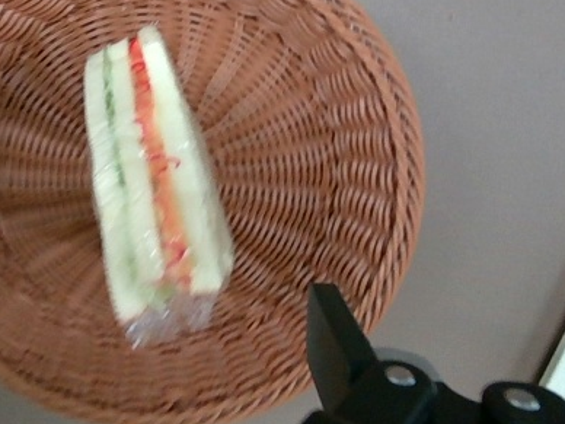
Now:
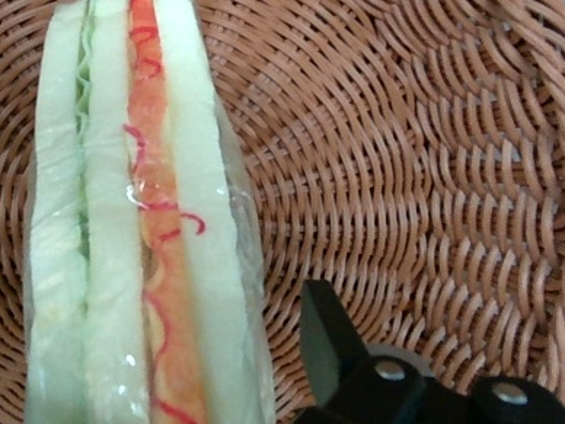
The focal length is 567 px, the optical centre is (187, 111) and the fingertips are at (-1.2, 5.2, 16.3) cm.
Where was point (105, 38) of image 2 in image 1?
[118, 72]
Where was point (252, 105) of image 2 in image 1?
[210, 98]
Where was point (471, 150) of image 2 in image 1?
[346, 107]
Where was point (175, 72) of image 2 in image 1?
[157, 86]
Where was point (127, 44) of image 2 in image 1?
[130, 74]
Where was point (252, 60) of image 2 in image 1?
[206, 71]
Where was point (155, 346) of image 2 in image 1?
[160, 220]
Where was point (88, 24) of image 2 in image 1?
[107, 65]
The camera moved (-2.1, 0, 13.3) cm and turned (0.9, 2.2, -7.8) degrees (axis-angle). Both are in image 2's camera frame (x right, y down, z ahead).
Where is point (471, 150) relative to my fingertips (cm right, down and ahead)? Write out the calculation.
Match in image 1: (346, 107)
Lens distortion: small
Corrected for the turn = (346, 107) rotated by (-0.9, -2.2, 7.8) degrees = (321, 136)
Shift in x = 321 - 471 = -150 px
Pixels from centre = 321 - 187 = 134 px
Depth = (focal length * move right - pixels from centre * move ahead) / shift = (567 * (-2.1) - 134 * 13.3) / (-150) = (-1190.7 - 1782.2) / (-150) = -2972.9 / (-150) = 19.8 cm
Right of the camera = (x - centre x) * depth / focal length = (471 - 187) * 19.8 / 567 = 9.9 cm
Down from the camera = (y - centre y) * depth / focal length = (150 - 111) * 19.8 / 567 = 1.4 cm
Offset = (right, down, depth) - fingertips = (9.9, 1.4, 19.8) - (-1.2, 5.2, 16.3) = (11.1, -3.8, 3.5) cm
Between the fingers? no
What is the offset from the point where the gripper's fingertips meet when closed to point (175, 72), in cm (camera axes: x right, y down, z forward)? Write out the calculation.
Match in image 1: (157, 86)
Lens distortion: small
Corrected for the turn = (157, 86) rotated by (-0.9, -2.2, 7.8) degrees = (138, 90)
Shift in x = 138 - 175 = -37 px
Pixels from centre = 138 - 187 = -49 px
Depth = (focal length * move right - pixels from centre * move ahead) / shift = (567 * (-2.1) - (-49) * 13.3) / (-37) = (-1190.7 - (-651.7)) / (-37) = -539 / (-37) = 14.6 cm
Right of the camera = (x - centre x) * depth / focal length = (175 - 187) * 14.6 / 567 = -0.3 cm
Down from the camera = (y - centre y) * depth / focal length = (72 - 111) * 14.6 / 567 = -1.0 cm
Offset = (right, down, depth) - fingertips = (-0.3, -1.0, 14.6) - (-1.2, 5.2, 16.3) = (0.9, -6.2, -1.7) cm
Between the fingers? no
